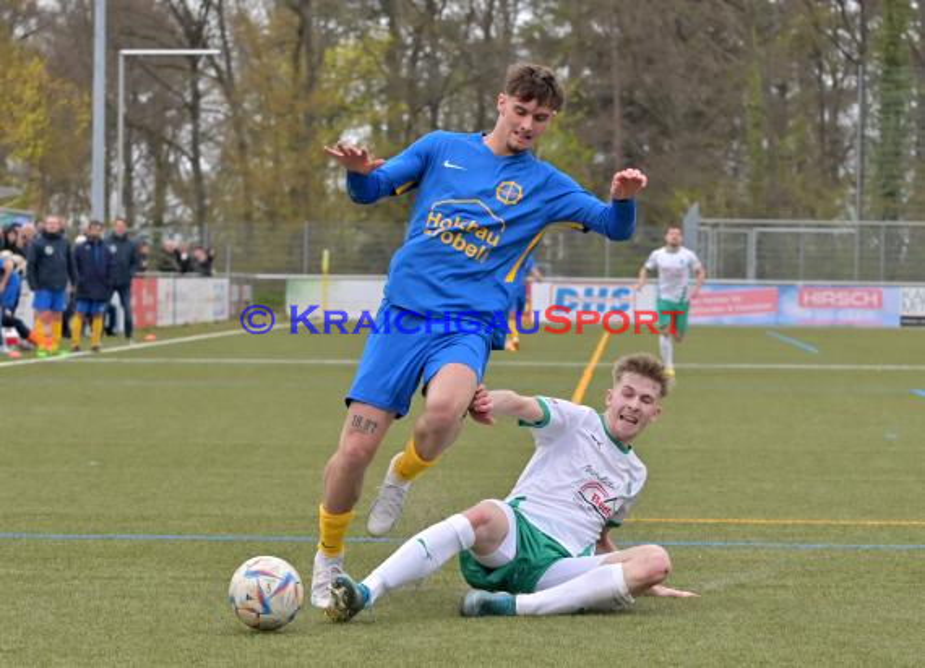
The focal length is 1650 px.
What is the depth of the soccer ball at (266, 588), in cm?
576.2
